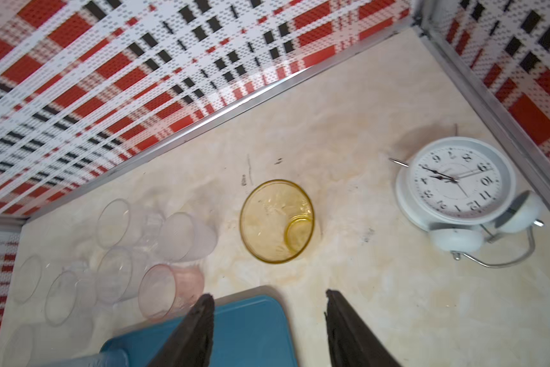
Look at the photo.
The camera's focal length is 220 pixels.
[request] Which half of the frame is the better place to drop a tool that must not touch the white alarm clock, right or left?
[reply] left
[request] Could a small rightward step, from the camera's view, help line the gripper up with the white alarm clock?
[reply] yes
